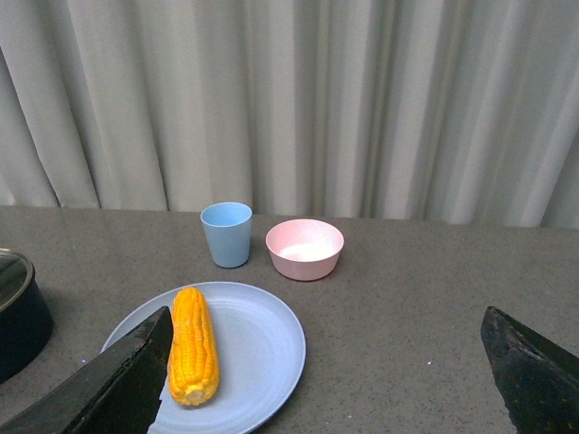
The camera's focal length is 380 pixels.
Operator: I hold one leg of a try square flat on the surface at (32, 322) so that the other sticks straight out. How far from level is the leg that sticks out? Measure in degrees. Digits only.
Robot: 2
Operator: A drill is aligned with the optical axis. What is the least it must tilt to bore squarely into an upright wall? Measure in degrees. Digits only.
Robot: 28
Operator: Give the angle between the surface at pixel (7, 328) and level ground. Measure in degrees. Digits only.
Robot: 86
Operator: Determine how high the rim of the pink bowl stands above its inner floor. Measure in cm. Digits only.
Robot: 3.9
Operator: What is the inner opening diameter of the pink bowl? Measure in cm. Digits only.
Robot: 12.1
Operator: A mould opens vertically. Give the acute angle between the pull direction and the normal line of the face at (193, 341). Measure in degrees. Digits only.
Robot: 8
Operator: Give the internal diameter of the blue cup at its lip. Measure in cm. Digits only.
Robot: 7.4
